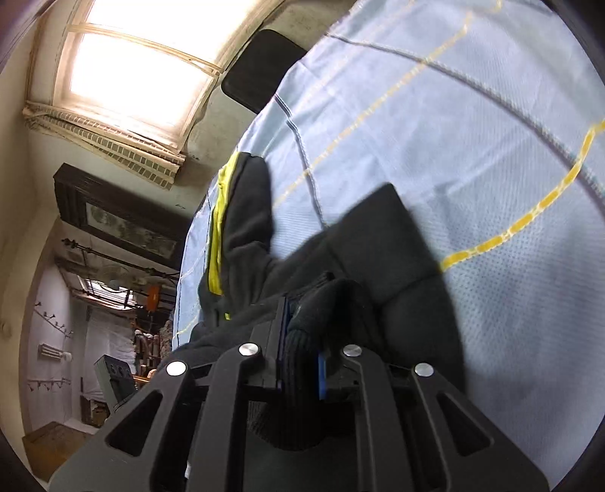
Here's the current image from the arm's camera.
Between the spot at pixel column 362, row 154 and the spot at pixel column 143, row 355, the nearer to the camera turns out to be the spot at pixel column 362, row 154.
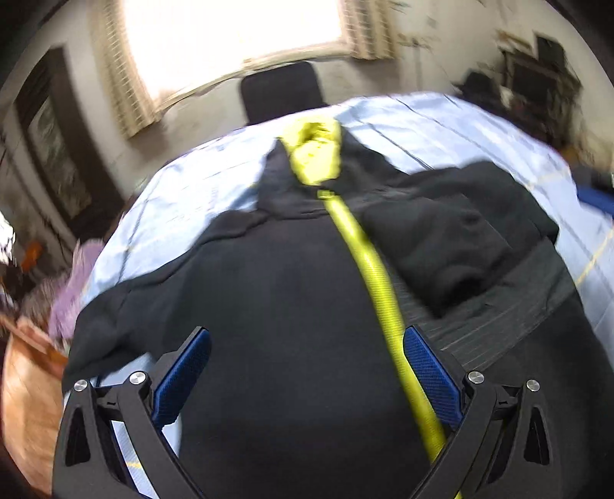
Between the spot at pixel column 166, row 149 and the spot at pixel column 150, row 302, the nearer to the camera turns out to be the spot at pixel column 150, row 302.
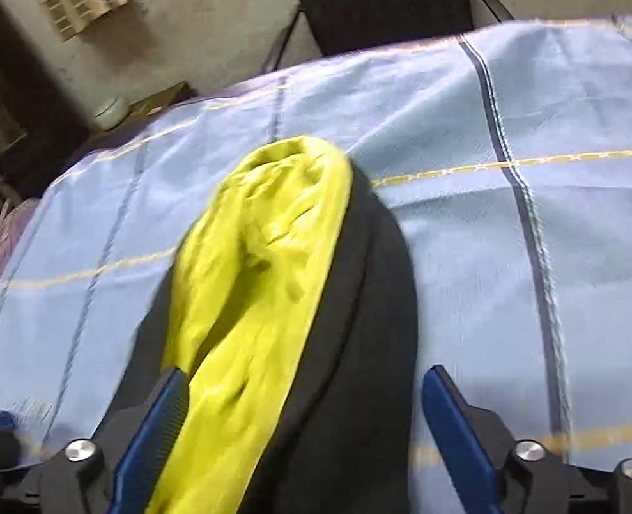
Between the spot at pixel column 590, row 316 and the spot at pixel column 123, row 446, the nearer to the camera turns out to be the spot at pixel column 123, row 446.
